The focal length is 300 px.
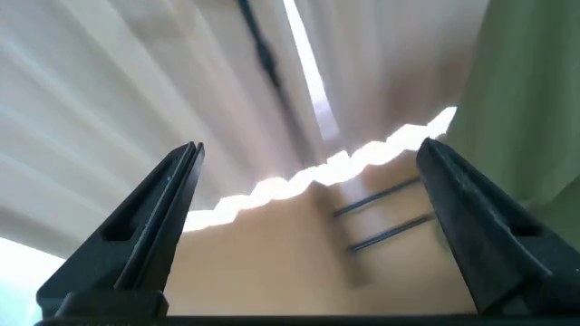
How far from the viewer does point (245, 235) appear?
130.3 centimetres

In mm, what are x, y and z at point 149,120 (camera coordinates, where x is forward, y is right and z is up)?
(933, -427, 133)

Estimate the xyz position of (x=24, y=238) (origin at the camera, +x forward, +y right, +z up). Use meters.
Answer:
(1.239, -1.081, -0.312)

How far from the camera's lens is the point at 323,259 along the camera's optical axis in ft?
3.77

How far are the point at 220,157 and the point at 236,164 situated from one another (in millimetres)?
81

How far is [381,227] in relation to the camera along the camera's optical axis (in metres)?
1.15

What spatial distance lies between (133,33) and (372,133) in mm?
859

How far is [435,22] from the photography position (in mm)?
852

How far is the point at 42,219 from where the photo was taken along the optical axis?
48.52 inches

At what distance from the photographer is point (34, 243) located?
1.27 meters

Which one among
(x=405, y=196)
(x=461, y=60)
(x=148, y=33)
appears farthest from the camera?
(x=405, y=196)

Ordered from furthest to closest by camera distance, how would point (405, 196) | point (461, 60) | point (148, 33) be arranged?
point (405, 196) → point (461, 60) → point (148, 33)

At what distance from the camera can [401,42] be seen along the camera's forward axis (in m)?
0.89

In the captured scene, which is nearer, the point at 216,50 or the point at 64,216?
the point at 216,50

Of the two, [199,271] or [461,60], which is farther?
[199,271]

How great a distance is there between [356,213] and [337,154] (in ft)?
0.83

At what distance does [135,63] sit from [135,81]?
0.06m

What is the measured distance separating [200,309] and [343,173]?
0.81 m

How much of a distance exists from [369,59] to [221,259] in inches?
38.20

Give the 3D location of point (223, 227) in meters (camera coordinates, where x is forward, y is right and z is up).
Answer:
(1.358, -0.284, -0.292)

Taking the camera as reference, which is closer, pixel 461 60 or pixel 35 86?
pixel 35 86

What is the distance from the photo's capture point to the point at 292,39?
0.81m

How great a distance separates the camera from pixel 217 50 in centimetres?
79.2
